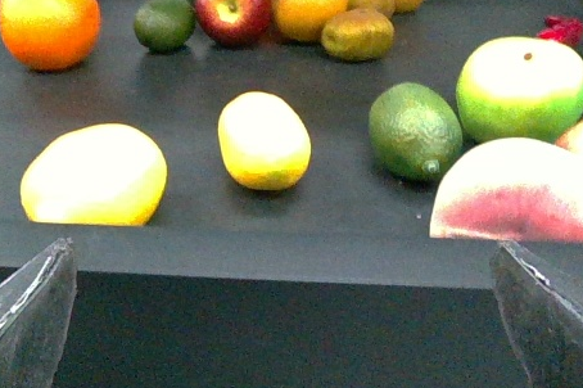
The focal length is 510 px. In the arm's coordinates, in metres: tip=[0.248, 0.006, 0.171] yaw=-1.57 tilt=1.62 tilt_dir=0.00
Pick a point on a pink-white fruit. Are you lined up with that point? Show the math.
Pink-white fruit: at (522, 195)
Where the gripper would land if it went straight down: below the image
Offset right in the image ≈ 0.116 m
Offset up in the image ≈ 0.110 m
Image right, in the arm's axes = (cos(yaw), sin(yaw)) = (cos(-1.57), sin(-1.57)) = (0.001, -1.000)
Image up, in the arm's axes = (-sin(yaw), cos(yaw)) = (1.000, 0.001)
Move = offset right × image right + offset up × image up = 0.116 × (0.001, -1.000) + 0.110 × (1.000, 0.001) = (0.110, -0.116) m
Target = tip + move = (0.248, 0.006) + (0.110, -0.116) = (0.358, -0.110) m
Length of the move = √(0.110² + (-0.116)²) = 0.160 m
Lined up (within 0.02 m)? 0.160 ≥ 0.02, so no
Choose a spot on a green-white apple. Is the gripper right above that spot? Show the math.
Green-white apple: at (522, 86)
Where the gripper would land if it went straight down: below the image
Offset right in the image ≈ 0.180 m
Offset up in the image ≈ 0.240 m
Image right, in the arm's axes = (cos(yaw), sin(yaw)) = (cos(-1.57), sin(-1.57)) = (0.001, -1.000)
Image up, in the arm's axes = (-sin(yaw), cos(yaw)) = (1.000, 0.001)
Move = offset right × image right + offset up × image up = 0.180 × (0.001, -1.000) + 0.240 × (1.000, 0.001) = (0.240, -0.180) m
Target = tip + move = (0.248, 0.006) + (0.240, -0.180) = (0.488, -0.174) m
Length of the move = √(0.240² + (-0.180)²) = 0.300 m
Lined up (within 0.02 m)? 0.300 ≥ 0.02, so no
